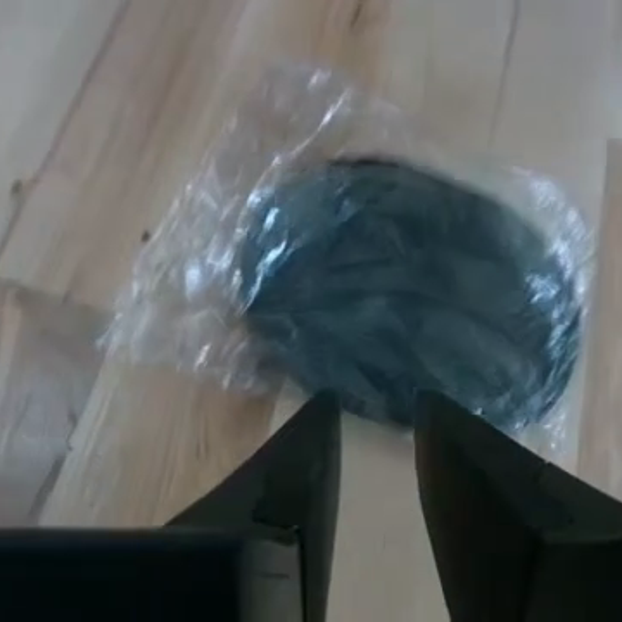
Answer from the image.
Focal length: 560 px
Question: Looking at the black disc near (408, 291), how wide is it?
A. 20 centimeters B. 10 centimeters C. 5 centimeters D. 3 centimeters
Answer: B. 10 centimeters

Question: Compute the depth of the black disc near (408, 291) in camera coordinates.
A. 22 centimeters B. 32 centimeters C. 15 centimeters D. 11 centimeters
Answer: C. 15 centimeters

